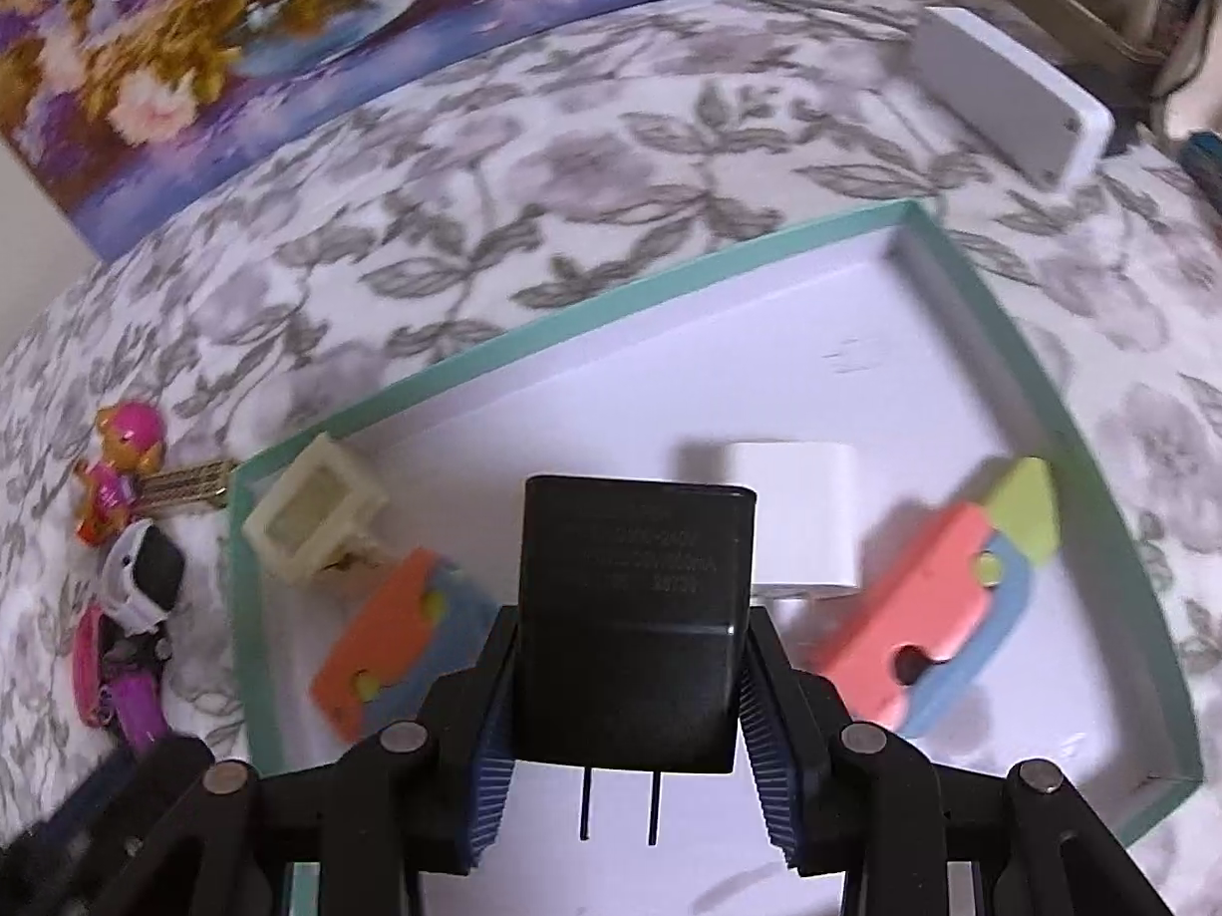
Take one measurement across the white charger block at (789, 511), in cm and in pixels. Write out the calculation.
Actual size ≈ 4.4 cm
Edges: (788, 442), (791, 597)
Size in pixels = √((791 - 788)² + (597 - 442)²) = 155 px
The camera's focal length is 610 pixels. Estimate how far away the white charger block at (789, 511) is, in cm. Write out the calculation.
Depth = focal length · actual size / size in pixels = 610 · 4.4 / 155 = 17.3 cm
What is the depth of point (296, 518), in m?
0.200
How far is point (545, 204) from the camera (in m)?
0.269
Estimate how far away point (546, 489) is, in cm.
10.4
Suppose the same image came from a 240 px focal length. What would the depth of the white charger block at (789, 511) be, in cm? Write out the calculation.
Depth = focal length · actual size / size in pixels = 240 · 4.4 / 155 = 6.8 cm
